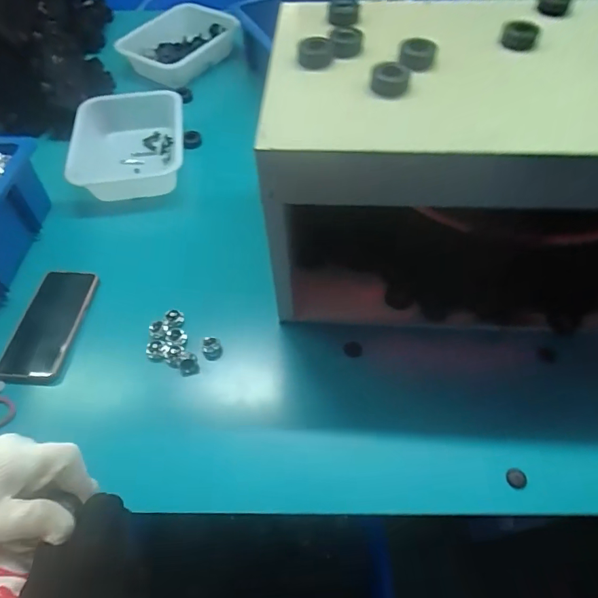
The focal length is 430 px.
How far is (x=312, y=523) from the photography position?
882 millimetres

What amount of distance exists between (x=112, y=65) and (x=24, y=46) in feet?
0.66

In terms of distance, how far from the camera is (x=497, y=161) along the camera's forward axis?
36.8 cm

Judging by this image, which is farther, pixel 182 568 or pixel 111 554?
pixel 182 568

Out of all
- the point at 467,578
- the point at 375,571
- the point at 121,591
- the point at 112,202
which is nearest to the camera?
the point at 121,591

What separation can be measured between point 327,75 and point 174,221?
44.1 cm

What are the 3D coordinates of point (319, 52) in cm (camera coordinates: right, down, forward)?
(2.2, -27.1, 46.9)

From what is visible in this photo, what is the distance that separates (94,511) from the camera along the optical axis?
320mm

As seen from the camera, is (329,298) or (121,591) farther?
(329,298)

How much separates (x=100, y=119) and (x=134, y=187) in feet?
0.78

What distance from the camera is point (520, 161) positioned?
36.8 centimetres

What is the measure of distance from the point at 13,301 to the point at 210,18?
937mm

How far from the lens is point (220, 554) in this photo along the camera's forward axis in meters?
0.84

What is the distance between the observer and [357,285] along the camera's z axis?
0.63 metres

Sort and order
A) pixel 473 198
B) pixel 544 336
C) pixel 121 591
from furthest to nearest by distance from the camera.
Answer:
pixel 544 336 → pixel 473 198 → pixel 121 591

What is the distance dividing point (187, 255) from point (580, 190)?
672mm

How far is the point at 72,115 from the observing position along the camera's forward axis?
84.0 centimetres

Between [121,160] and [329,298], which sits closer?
[329,298]

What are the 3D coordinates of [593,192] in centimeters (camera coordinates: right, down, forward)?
(27.5, -9.9, 39.8)

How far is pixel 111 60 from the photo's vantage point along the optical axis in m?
1.02

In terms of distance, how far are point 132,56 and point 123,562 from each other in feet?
3.51

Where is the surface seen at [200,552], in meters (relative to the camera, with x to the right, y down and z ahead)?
(-0.192, 0.493, 0.828)

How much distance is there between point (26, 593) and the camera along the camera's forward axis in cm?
28.0
